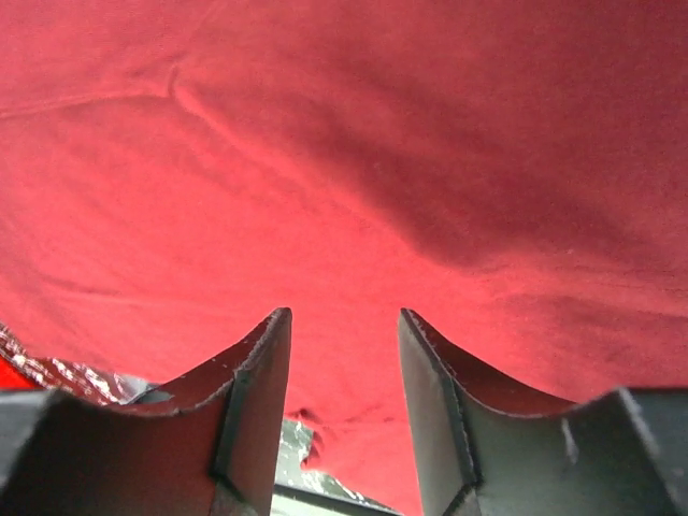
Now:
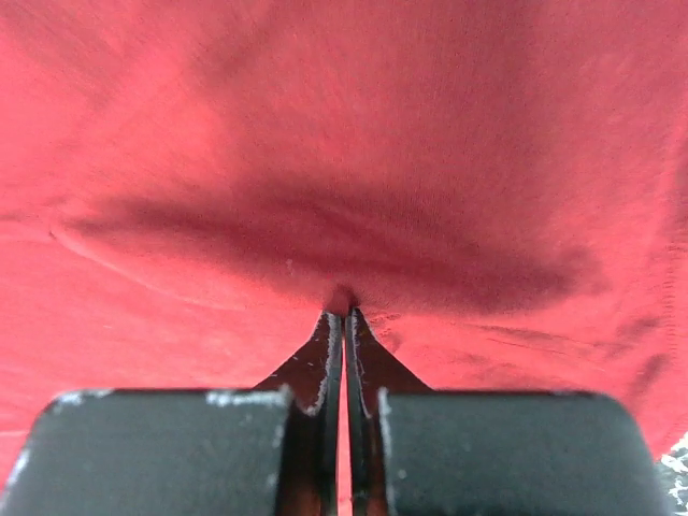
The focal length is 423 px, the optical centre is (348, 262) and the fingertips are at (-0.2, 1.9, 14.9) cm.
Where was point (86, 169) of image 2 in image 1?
[200, 25]
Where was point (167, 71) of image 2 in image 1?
out of view
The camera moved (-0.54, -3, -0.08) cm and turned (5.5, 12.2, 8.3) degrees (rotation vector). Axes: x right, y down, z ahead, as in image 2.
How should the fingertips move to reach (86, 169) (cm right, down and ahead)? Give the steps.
Match in image 1: (200, 25)
Lens distortion: small
Corrected for the turn = (200, 25) rotated by (-5.5, -12.2, -8.3) degrees = (66, 84)
Disparity in y = 84 - 169 = -85 px
Pixels from centre = 84 - 262 = -178 px
Depth = (focal length * move down - pixels from centre * move ahead) / disparity = (423 * (-3) - (-178) * (-0.08)) / (-85) = (-1269 - 14.24) / (-85) = -1283.24 / (-85) = 15.1 cm
Right of the camera ~ -9.5 cm
Down from the camera ~ -3.4 cm
Offset = (right, down, depth) - fingertips = (-9.5, -3.4, 15.1) - (-0.2, 1.9, 14.9) = (-9.3, -5.3, 0.2) cm
Would the fingertips close on that exact spot? no
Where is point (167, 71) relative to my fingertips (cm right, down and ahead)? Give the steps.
Match in image 1: out of view, so can't triangulate
Depth ~ 13.0 cm
Right of the camera = (x - centre x) * depth / focal length = (167 - 348) * 13.0 / 423 = -5.6 cm
Down from the camera = (y - centre y) * depth / focal length = (71 - 262) * 13.0 / 423 = -5.9 cm
Offset = (right, down, depth) - fingertips = (-5.6, -5.9, 13.0) - (-0.2, 1.9, 14.9) = (-5.4, -7.8, -1.9) cm
Would the fingertips close on that exact spot? no
